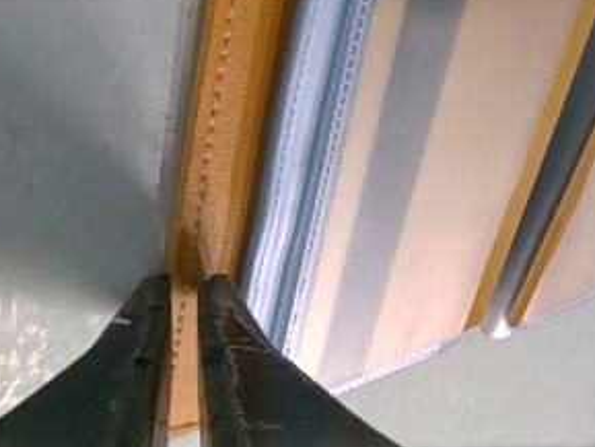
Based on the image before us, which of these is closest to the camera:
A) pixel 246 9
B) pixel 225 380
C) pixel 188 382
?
pixel 225 380

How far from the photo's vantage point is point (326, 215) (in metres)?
0.148

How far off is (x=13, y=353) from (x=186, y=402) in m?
0.040

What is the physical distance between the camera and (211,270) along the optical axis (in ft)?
0.491

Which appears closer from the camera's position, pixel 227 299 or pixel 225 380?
pixel 225 380

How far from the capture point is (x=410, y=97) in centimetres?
14.3

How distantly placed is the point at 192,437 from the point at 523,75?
0.096 meters

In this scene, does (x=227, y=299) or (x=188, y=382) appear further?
(x=188, y=382)

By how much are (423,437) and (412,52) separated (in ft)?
0.454

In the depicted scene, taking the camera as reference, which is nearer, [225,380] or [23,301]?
[225,380]

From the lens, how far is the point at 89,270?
0.139 m

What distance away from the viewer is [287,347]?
164 mm

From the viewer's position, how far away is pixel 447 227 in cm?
17.3

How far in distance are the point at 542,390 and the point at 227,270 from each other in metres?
0.157

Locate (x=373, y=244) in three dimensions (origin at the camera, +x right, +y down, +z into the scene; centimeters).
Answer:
(1.3, 0.3, 16.1)

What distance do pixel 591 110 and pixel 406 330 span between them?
0.056 meters

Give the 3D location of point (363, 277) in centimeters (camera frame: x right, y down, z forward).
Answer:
(1.1, 1.0, 16.5)

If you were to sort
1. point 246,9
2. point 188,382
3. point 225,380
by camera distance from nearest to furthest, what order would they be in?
point 225,380 < point 246,9 < point 188,382

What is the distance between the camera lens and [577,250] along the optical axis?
206 millimetres

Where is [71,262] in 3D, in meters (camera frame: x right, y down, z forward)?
(-0.036, 0.006, 0.135)

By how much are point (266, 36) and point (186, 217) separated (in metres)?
0.032

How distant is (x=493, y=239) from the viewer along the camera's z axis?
7.31 inches

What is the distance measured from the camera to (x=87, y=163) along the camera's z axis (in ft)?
0.414
